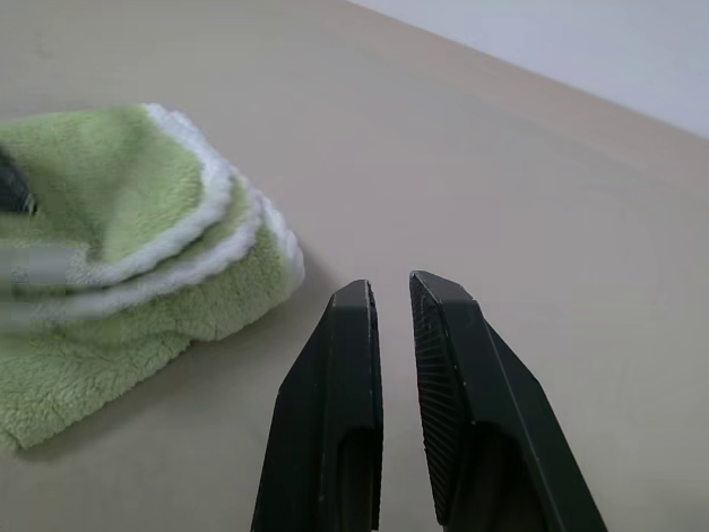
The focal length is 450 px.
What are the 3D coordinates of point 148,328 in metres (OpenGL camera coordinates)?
(-0.072, -0.022, -0.155)

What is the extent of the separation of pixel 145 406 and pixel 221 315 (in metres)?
0.040

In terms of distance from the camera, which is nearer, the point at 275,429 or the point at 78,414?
the point at 275,429

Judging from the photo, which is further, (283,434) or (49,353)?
(49,353)

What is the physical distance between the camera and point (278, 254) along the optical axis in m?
0.175

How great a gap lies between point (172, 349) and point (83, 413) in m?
0.034

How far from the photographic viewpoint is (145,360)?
0.158 m

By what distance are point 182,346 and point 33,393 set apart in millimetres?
48

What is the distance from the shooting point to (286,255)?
17.7cm

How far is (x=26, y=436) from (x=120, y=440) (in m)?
0.028

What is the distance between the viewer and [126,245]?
0.493 feet

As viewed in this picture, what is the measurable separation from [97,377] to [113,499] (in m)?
0.040

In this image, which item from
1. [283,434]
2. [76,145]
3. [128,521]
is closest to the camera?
[283,434]

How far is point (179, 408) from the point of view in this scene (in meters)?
0.153

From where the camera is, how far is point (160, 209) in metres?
0.160

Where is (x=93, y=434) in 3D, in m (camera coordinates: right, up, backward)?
(-0.085, -0.055, -0.144)

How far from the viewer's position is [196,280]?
153 mm

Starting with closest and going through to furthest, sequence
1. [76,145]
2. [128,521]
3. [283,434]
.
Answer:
1. [283,434]
2. [128,521]
3. [76,145]

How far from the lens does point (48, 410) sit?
0.141 m

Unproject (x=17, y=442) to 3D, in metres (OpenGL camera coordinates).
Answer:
(-0.106, -0.056, -0.138)

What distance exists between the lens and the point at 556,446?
0.195 feet

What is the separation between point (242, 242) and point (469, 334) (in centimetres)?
11.0

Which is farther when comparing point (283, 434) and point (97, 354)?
point (97, 354)
